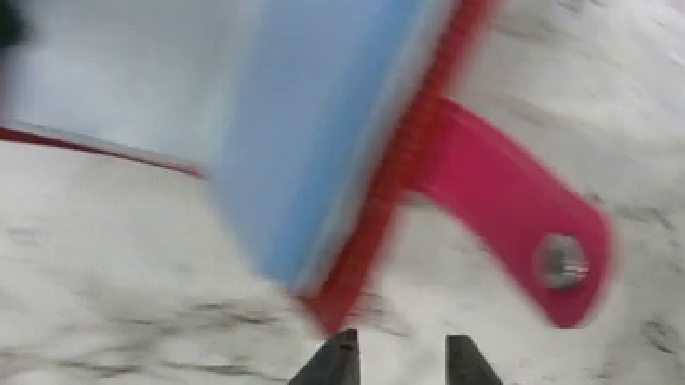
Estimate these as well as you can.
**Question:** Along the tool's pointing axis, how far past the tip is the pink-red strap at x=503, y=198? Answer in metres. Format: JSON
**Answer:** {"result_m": 0.021}

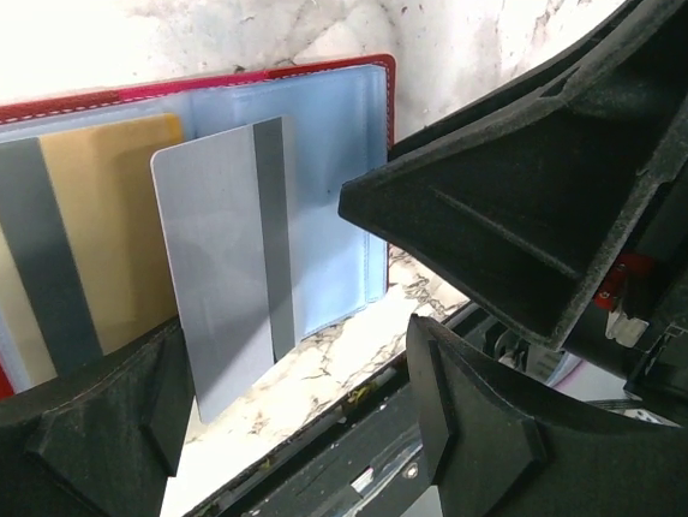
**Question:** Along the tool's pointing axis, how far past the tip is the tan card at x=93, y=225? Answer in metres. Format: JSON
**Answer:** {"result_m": 0.009}

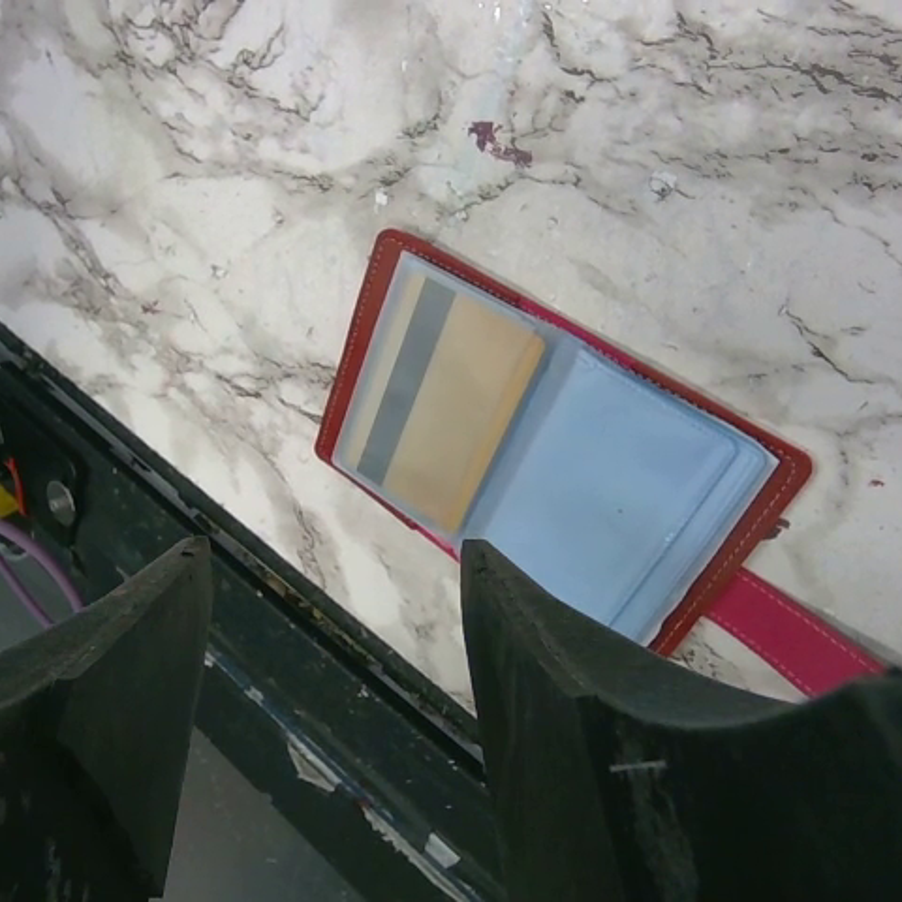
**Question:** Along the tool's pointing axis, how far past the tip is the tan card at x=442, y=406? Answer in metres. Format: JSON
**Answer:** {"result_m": 0.105}

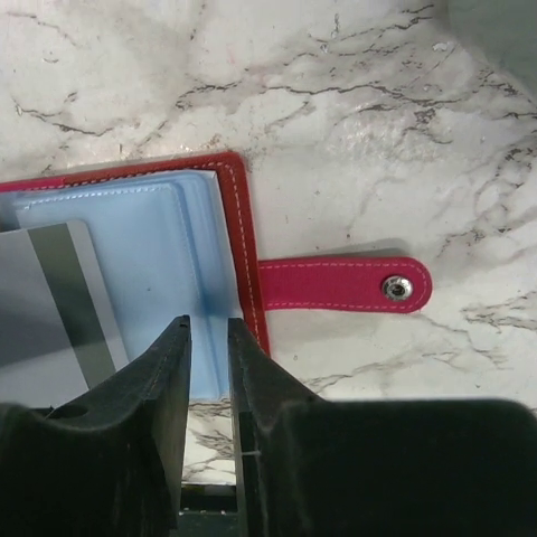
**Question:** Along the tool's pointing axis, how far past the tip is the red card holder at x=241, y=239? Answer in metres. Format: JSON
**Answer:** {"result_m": 0.024}

